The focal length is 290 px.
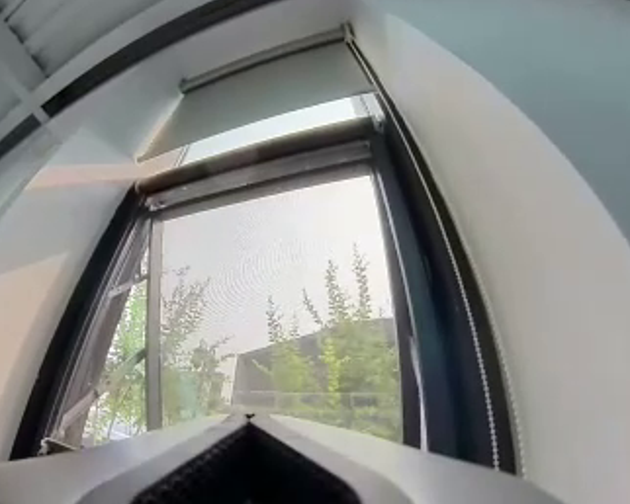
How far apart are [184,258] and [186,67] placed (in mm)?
920

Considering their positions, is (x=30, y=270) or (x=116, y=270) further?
(x=116, y=270)

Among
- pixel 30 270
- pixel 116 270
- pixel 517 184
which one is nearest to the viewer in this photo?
pixel 517 184

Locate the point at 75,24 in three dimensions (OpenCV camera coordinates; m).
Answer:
(-1.213, -1.294, 1.065)

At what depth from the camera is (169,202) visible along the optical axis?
2.634 feet

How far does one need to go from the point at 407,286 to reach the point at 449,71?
11.03 inches

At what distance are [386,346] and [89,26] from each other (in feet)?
6.593

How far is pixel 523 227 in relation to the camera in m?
0.230

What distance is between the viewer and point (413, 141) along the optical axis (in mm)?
576

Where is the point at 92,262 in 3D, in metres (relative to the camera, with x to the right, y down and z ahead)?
(-0.539, 0.021, 0.599)

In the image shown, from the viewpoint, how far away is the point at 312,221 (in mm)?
761

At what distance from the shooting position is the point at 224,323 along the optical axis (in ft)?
2.377

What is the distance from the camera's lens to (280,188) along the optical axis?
0.787 m

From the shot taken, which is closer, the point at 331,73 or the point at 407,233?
the point at 407,233

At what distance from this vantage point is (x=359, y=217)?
74.5 cm

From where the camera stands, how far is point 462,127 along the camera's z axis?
0.319 metres

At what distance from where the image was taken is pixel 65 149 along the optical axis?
21.39 inches

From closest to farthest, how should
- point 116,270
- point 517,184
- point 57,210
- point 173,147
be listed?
point 517,184, point 57,210, point 116,270, point 173,147

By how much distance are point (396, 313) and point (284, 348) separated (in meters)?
0.268

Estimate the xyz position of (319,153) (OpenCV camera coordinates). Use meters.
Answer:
(0.016, -0.241, 0.721)

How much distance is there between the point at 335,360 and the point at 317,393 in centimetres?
8.7

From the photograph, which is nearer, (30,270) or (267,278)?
(30,270)

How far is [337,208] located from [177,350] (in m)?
0.574
